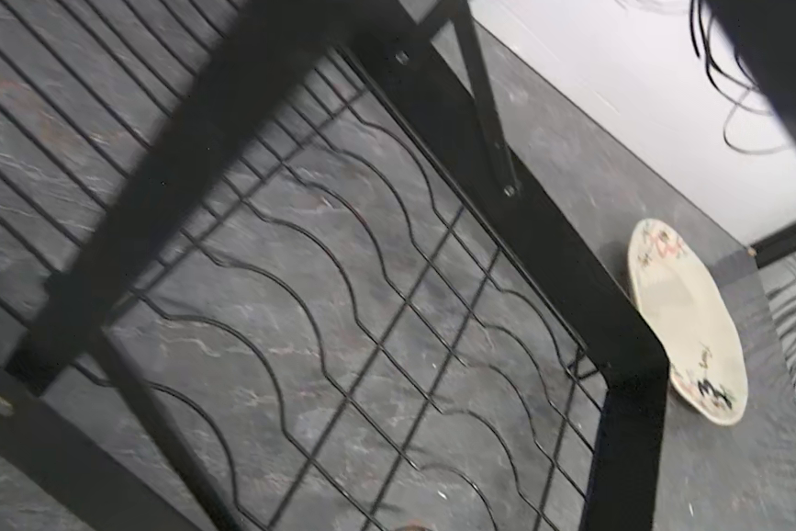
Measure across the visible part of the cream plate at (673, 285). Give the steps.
True size: about 19.9 cm
Opposite edges: (641, 222), (735, 422)
Size in the image = sqrt((735 - 641)^2 + (422 - 222)^2) = 221 px
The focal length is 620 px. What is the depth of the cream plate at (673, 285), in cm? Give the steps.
Depth = focal length * true size / size in the image = 620 * 19.9 / 221 = 55.8 cm
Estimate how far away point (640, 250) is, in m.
0.586
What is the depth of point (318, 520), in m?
0.276
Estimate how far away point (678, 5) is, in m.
0.600
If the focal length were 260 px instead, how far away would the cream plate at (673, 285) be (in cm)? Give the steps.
Depth = focal length * true size / size in the image = 260 * 19.9 / 221 = 23.4 cm
